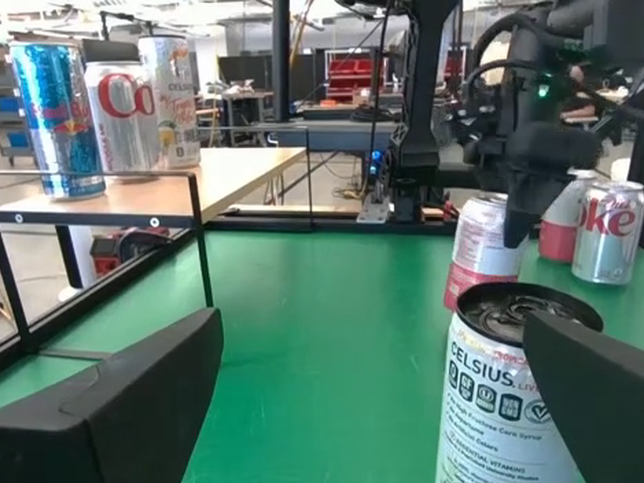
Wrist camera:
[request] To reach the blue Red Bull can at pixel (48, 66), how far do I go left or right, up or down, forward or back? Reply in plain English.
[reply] Roughly 24.6 cm left, 7.4 cm up and 29.4 cm forward.
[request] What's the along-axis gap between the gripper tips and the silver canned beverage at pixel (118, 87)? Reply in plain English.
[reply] 37.1 cm along the approach axis.
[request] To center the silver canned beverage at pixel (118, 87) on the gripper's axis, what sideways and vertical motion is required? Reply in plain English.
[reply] Just 22.6 cm left and 5.8 cm up.
